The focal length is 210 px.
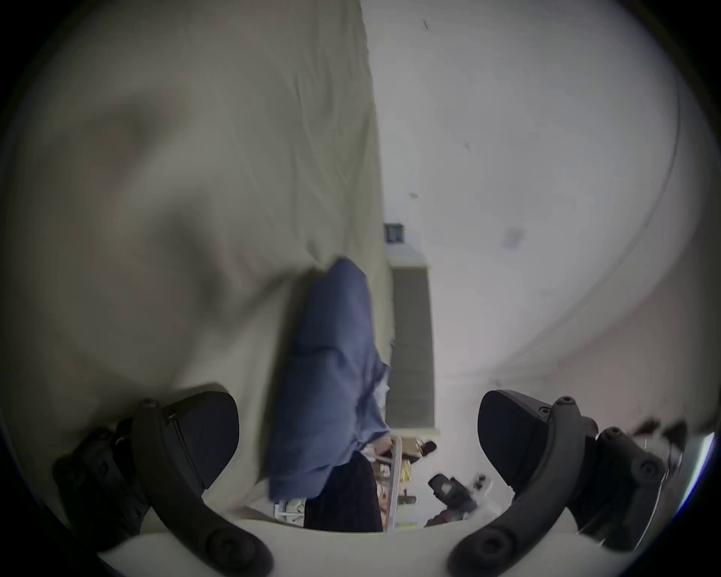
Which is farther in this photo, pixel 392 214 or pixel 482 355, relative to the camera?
pixel 482 355

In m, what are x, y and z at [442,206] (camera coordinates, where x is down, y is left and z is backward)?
(-0.510, -0.500, -1.182)

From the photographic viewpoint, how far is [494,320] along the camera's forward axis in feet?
6.824

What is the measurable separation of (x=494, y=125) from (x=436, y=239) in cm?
85.1

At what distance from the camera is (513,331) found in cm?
217.7

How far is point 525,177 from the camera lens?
2.900ft

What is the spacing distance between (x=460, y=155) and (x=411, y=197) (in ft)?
1.274

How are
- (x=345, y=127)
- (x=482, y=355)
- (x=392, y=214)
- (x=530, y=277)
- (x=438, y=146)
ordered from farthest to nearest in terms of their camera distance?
(x=482, y=355), (x=530, y=277), (x=392, y=214), (x=438, y=146), (x=345, y=127)

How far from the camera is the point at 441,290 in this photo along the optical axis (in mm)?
1853

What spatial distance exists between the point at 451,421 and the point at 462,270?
9.140ft

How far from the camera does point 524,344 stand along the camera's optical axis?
2318 mm

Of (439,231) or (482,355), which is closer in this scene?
(439,231)

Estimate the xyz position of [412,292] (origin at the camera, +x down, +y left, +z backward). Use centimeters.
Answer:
(2.1, -36.7, -148.6)

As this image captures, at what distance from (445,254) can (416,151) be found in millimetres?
801

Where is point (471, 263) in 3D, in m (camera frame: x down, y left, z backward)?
(-0.203, -0.876, -1.539)

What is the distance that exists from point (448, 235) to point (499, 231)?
379mm

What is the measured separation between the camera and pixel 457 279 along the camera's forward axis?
1.707 metres

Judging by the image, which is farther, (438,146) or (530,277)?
(530,277)

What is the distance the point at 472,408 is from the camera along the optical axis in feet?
9.800

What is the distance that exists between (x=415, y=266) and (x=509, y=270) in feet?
2.703

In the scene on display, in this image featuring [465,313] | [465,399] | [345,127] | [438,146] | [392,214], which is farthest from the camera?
[465,399]

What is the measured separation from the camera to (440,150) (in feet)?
2.970

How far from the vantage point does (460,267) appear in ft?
5.200
